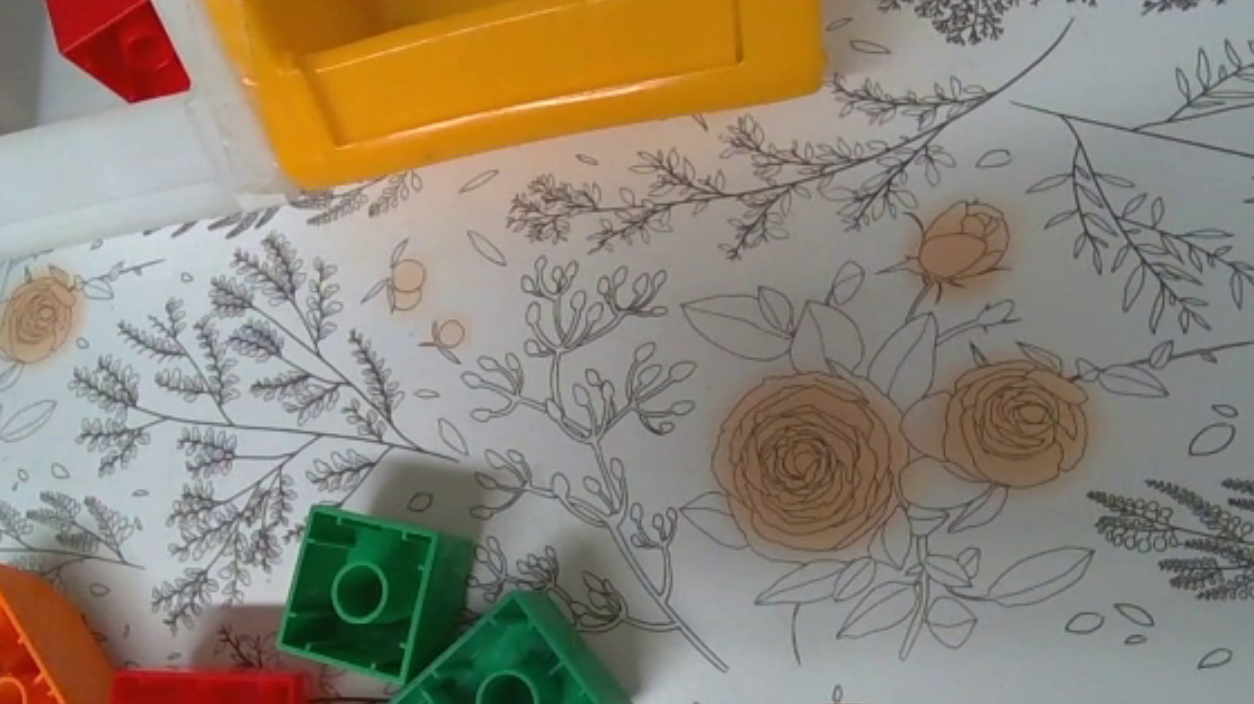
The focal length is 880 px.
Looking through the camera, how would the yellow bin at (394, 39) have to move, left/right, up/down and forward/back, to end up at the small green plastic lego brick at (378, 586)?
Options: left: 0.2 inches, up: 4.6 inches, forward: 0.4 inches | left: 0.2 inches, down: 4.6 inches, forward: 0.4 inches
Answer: left: 0.2 inches, down: 4.6 inches, forward: 0.4 inches
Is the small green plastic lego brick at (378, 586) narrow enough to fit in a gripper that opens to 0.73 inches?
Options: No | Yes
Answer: No
